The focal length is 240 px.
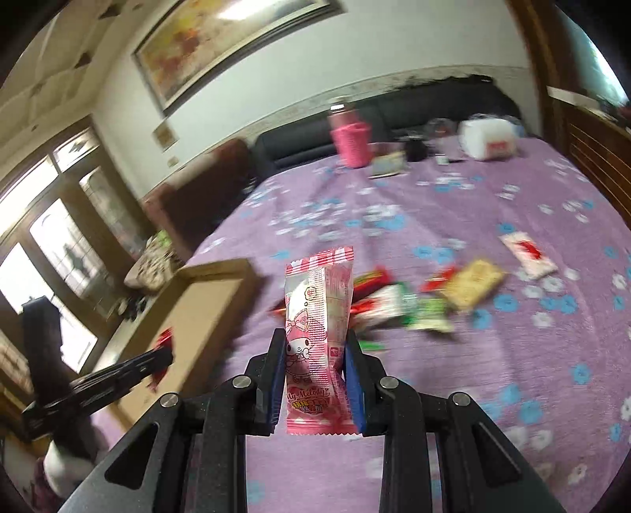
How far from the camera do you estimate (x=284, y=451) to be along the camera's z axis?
16.6 centimetres

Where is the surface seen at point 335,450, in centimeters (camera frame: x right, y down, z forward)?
(1.9, 14.1, 15.4)

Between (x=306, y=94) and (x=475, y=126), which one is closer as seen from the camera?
(x=475, y=126)

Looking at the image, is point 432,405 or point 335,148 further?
point 335,148

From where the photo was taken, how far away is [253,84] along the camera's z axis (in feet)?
4.58

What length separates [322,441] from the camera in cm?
16.4

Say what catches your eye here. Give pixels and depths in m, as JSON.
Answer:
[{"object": "purple flowered worktop", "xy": [512, 355], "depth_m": 0.143}, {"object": "box", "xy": [221, 272], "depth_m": 0.392}, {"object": "pink snack packet", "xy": [317, 315], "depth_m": 0.109}]

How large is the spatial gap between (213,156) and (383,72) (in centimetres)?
131.1

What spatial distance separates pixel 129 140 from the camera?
2.01 m

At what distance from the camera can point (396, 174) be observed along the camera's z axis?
0.45m

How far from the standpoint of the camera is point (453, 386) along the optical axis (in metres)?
0.15

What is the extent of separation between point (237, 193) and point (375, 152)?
4.311ft

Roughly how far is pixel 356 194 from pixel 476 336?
341 mm

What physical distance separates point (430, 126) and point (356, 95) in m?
1.22

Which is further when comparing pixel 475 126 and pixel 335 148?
pixel 335 148

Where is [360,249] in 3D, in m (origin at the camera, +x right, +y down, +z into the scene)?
(0.064, -0.030, 0.317)

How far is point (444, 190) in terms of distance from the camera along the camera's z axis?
348 millimetres

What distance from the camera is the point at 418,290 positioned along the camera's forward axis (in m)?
0.24
